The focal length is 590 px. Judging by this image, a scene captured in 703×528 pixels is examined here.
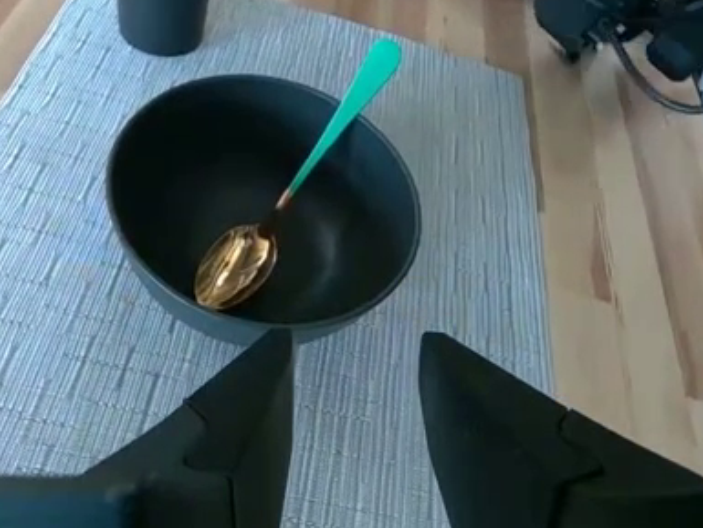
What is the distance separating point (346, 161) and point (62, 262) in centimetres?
16.7

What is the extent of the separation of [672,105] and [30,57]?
53.5 cm

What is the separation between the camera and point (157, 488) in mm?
37

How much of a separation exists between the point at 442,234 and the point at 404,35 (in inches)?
8.28

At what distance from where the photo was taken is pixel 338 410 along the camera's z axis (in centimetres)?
32.0

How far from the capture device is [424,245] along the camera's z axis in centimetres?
39.7

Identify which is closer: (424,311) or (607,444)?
(607,444)

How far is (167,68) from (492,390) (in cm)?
39.5

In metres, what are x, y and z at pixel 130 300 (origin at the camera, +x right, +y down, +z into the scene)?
(-0.120, 0.020, 0.314)

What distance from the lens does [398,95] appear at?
0.47 m

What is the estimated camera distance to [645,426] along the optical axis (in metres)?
0.37

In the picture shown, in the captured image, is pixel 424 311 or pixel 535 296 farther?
pixel 535 296

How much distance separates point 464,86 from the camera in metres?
0.50

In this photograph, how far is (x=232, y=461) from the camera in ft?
0.20

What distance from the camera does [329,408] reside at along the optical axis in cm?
31.8

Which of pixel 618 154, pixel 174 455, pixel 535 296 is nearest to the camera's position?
pixel 174 455

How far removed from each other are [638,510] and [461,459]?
39 millimetres

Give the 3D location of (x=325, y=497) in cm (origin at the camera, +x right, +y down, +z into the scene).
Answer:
(-1.3, 11.6, 29.5)

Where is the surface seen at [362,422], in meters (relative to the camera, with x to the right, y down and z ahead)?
(0.005, 0.086, 0.321)

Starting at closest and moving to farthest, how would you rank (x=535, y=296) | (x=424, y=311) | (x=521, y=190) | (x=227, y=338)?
1. (x=227, y=338)
2. (x=424, y=311)
3. (x=535, y=296)
4. (x=521, y=190)

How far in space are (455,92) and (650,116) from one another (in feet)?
0.67

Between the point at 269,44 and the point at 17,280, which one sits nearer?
the point at 17,280

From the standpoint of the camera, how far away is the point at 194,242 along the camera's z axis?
33.2cm
